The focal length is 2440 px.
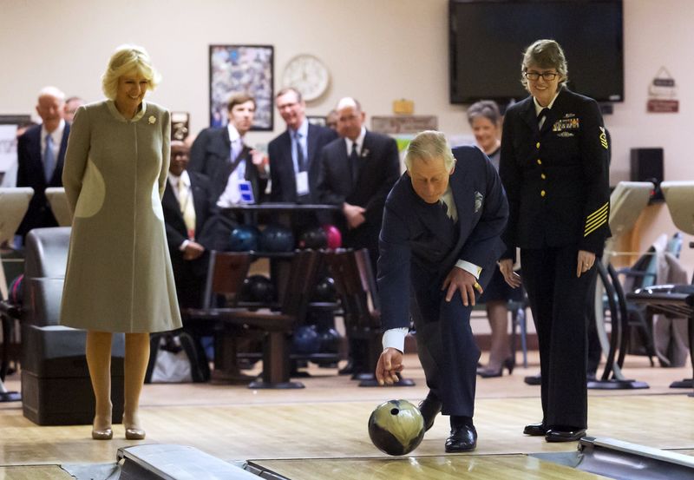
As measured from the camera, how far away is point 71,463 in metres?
8.04

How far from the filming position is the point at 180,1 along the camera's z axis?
20.6m

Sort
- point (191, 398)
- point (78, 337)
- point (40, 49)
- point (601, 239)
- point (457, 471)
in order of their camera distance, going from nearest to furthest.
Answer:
1. point (457, 471)
2. point (601, 239)
3. point (78, 337)
4. point (191, 398)
5. point (40, 49)

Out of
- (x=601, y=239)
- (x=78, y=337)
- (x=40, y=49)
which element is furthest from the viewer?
(x=40, y=49)

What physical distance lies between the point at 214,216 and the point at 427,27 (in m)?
5.98

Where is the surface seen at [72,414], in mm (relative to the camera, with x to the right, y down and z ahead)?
(-1202, 763, 10664)

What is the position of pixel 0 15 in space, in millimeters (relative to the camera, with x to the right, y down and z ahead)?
(-2856, -1852, 20078)

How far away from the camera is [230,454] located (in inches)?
336

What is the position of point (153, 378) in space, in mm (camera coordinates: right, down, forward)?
(-1173, 838, 14805)

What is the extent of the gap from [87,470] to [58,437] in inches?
76.3

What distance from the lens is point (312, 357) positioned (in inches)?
593

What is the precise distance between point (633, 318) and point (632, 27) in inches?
171

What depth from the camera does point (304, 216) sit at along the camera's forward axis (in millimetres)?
15336

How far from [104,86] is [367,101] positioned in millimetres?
11337

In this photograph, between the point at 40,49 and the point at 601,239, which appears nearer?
the point at 601,239

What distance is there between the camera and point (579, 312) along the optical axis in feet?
29.7

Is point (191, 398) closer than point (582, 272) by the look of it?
No

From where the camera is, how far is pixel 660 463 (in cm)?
735

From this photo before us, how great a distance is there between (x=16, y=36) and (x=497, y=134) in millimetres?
6500

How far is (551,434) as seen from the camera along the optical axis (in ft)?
29.3

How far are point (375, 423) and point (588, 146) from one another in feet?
5.10

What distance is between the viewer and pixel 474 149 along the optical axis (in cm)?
864

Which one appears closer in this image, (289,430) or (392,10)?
(289,430)
